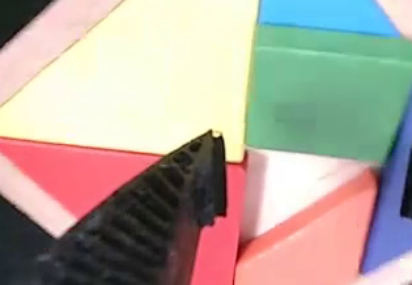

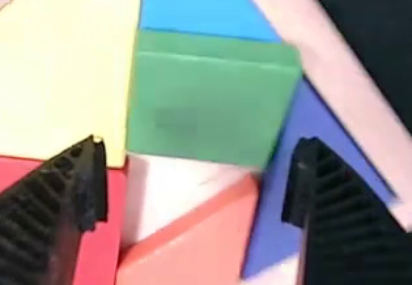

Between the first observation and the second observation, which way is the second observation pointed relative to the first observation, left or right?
right

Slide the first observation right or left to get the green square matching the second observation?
left

